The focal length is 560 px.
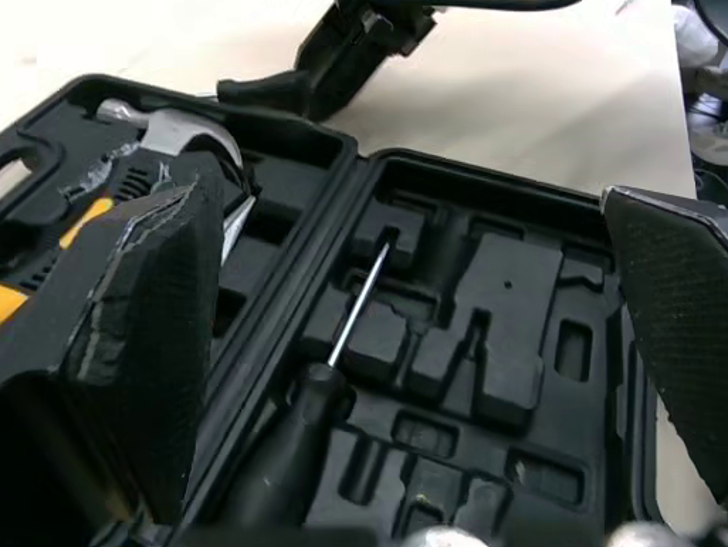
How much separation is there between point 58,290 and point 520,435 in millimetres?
197

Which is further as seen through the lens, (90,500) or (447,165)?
(447,165)

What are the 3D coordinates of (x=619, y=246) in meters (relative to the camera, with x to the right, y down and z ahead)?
(0.044, -0.005, 0.094)

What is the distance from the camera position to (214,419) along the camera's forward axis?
8.14 inches

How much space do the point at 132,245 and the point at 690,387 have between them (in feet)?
0.244

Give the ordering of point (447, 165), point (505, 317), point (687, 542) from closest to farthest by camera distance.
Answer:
point (687, 542)
point (505, 317)
point (447, 165)

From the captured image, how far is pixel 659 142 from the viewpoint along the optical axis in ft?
1.248

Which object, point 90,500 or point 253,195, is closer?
point 90,500

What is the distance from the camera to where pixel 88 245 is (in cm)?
6.7

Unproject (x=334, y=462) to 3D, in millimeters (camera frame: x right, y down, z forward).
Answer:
(-11, 68, 206)

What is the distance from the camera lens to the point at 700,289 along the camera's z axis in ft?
0.232

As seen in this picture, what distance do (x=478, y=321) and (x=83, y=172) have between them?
0.718 ft

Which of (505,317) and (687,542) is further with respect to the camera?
(505,317)

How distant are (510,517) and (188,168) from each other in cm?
22.7

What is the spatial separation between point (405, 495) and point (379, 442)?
2.2 centimetres

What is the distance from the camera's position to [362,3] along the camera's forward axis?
0.299 meters

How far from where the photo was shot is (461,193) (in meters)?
0.302

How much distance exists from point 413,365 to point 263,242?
9.6 cm

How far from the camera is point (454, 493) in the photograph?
0.683 ft

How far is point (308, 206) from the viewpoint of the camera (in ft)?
0.908

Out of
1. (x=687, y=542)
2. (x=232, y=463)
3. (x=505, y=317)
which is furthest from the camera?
(x=505, y=317)

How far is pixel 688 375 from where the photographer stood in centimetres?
7.4

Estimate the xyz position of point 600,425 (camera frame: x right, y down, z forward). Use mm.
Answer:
(95, 61, 224)
